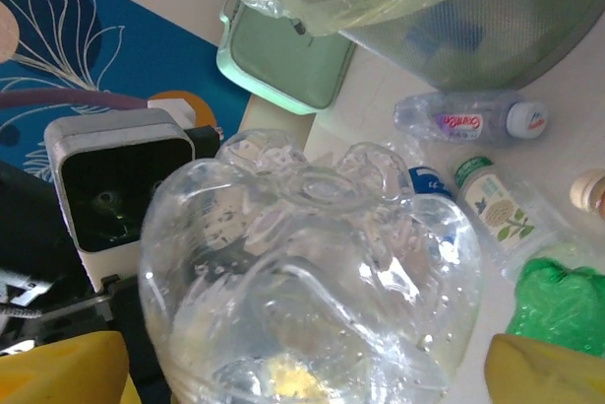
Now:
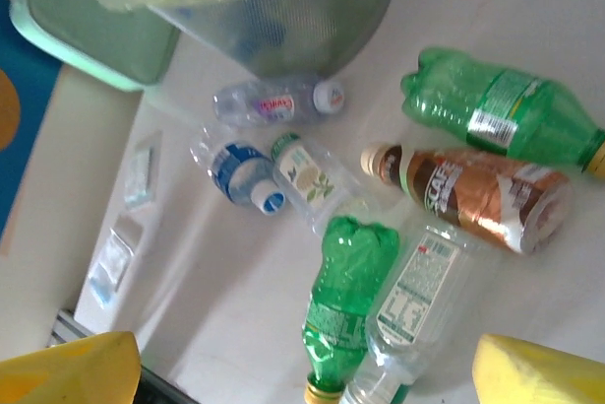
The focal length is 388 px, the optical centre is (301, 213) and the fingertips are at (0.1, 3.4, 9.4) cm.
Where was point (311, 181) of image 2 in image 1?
[504, 218]
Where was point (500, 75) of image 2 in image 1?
out of view
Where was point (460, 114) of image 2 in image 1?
out of view
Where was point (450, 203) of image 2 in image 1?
out of view
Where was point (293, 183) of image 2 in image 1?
[481, 216]
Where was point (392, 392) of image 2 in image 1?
out of view
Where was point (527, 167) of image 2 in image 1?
out of view
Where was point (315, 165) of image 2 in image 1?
[510, 198]
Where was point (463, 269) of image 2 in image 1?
out of view
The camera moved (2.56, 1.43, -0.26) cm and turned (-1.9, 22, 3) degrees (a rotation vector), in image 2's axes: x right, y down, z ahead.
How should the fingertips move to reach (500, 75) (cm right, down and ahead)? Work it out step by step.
Same point in image 1: out of view, so can't triangulate
Estimated depth ≈ 26.7 cm
Right of the camera ≈ 13.9 cm
Down from the camera ≈ -9.6 cm
From the fingertips = (right, down, depth) - fingertips = (13.9, -9.6, 26.7) - (0.1, 3.4, 9.4) = (13.8, -13.0, 17.3) cm
Is that point where the fingertips would close? no
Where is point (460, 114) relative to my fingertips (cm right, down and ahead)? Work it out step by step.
Same point in image 1: out of view, so can't triangulate
Estimated depth ≈ 28.2 cm
Right of the camera = (x - centre x) · depth / focal length = (460 - 301) · 28.2 / 388 = 11.6 cm
Down from the camera = (y - centre y) · depth / focal length = (114 - 213) · 28.2 / 388 = -7.2 cm
From the fingertips = (right, down, depth) - fingertips = (11.6, -7.2, 28.2) - (0.1, 3.4, 9.4) = (11.5, -10.6, 18.8) cm
Is that point where the fingertips would close? no
